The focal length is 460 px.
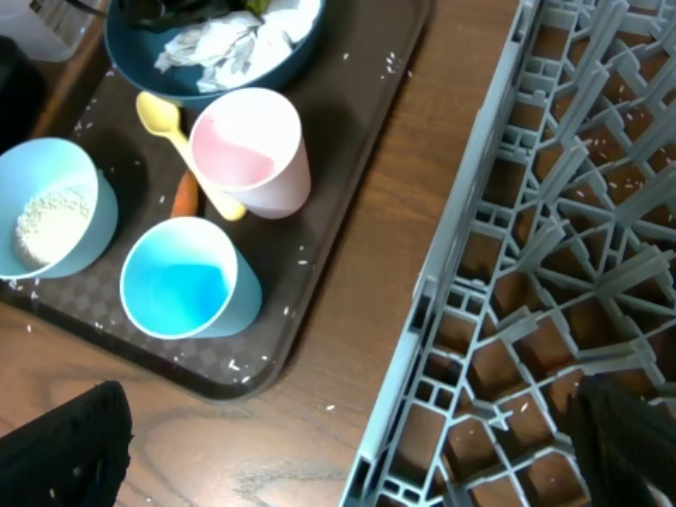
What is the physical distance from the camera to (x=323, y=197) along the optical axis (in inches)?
14.66

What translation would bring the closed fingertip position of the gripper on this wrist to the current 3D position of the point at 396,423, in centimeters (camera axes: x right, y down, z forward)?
(3.8, 7.7, 20.4)

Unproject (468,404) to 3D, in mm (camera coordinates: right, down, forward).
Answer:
(88, 102, 306)

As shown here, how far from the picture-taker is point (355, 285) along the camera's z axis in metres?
0.35

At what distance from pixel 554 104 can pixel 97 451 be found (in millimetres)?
377

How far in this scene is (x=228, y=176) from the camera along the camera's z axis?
0.33m

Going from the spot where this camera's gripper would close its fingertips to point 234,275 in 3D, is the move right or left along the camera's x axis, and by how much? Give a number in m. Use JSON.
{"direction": "left", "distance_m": 0.063}

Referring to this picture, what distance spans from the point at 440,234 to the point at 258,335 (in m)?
0.17

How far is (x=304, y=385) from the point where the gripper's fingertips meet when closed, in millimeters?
250

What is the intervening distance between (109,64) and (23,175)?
5.52 inches

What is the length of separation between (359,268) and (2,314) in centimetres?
31.0

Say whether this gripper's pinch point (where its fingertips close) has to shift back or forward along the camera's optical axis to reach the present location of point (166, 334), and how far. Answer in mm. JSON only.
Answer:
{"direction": "forward", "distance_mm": 176}

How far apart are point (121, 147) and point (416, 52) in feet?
0.92

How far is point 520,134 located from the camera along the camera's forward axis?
345 mm

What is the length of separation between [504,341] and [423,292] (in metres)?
0.09

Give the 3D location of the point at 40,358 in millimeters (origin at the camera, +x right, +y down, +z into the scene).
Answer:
(-244, 86, 374)

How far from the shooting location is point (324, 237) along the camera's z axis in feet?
1.19

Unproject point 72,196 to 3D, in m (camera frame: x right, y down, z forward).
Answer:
(-0.235, -0.051, 0.403)

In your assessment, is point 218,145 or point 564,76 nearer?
point 218,145

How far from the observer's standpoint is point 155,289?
308 millimetres

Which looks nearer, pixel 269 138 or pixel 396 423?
pixel 396 423

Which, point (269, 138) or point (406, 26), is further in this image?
point (406, 26)

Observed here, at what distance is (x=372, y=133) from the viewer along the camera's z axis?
0.38 m

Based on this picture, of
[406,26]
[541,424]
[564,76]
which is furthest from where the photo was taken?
[406,26]

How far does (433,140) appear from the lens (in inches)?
14.77

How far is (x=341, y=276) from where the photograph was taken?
1.163 feet

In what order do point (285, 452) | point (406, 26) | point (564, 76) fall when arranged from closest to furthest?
point (285, 452) → point (564, 76) → point (406, 26)
